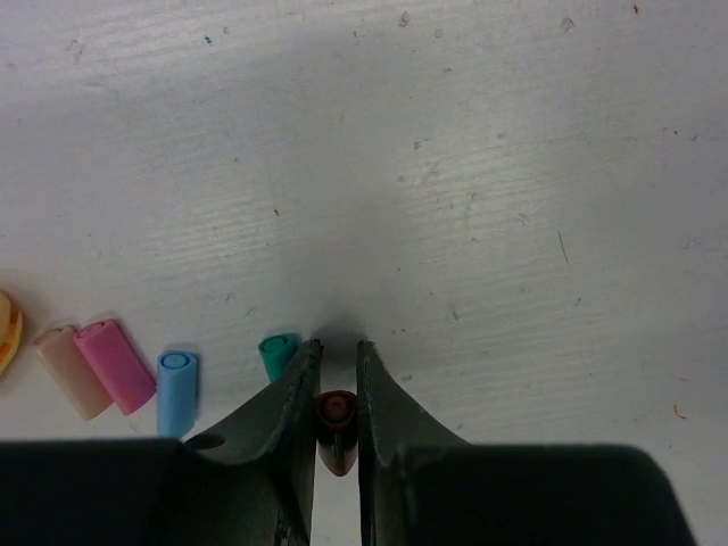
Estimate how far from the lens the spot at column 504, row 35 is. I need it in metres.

Depth: 0.113 m.

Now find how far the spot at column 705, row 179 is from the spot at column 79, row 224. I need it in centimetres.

18.7 cm or so.

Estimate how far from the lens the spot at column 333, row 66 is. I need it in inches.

Roughly 4.5 in from the viewpoint.

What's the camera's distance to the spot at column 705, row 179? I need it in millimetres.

132 mm or so.

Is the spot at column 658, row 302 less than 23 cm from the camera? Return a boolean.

True

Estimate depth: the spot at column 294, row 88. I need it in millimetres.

Depth: 116 mm.

